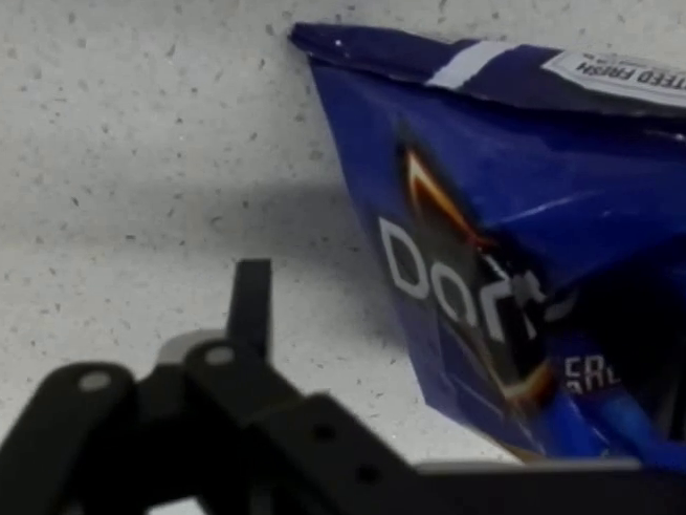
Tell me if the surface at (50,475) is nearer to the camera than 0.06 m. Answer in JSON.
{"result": false}

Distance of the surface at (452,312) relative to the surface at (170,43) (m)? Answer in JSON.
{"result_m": 0.099}

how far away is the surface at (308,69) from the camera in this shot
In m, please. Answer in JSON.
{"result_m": 0.198}

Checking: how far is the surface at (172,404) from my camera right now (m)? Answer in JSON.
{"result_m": 0.117}

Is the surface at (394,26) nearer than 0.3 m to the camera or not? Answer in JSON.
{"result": true}

